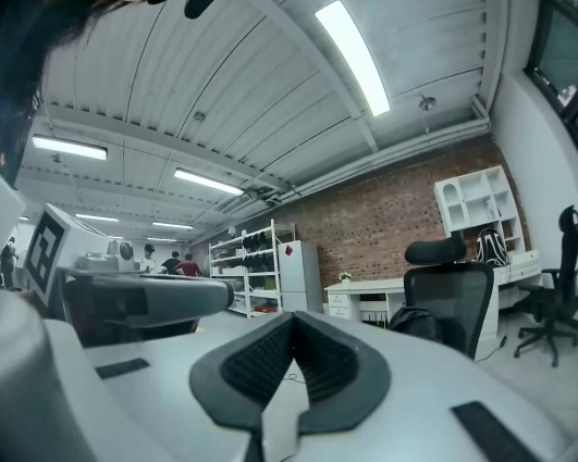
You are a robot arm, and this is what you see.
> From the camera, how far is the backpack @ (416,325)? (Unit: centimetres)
Roughly 56.0 centimetres.
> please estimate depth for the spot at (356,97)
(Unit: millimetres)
Roughly 1447 millimetres.
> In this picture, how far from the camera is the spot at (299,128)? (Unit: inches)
Roughly 76.6 inches.
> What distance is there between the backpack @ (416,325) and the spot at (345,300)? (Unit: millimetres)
Roughly 1542 millimetres.
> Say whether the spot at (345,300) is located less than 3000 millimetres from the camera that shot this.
Yes.
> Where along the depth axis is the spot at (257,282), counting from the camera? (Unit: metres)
Roughly 3.558 metres.
